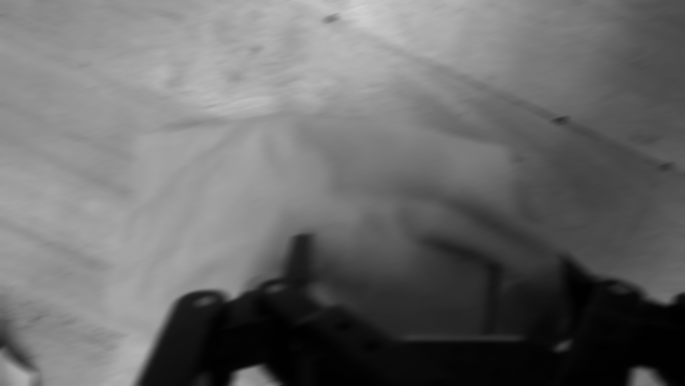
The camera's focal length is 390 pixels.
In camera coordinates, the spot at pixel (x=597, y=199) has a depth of 233 mm.
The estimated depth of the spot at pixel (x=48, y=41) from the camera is 229 mm.
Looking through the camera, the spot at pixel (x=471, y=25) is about 221 mm away.
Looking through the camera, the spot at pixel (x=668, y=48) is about 220 mm away.
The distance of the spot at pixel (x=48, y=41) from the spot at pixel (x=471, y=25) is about 244 mm.
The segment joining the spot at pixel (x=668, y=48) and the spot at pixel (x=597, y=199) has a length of 91 mm.
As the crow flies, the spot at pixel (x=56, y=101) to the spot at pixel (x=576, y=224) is 319 mm.
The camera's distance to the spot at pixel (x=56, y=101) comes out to 234 mm.
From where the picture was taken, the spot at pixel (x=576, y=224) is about 236 mm away.
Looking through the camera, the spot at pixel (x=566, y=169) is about 231 mm away.
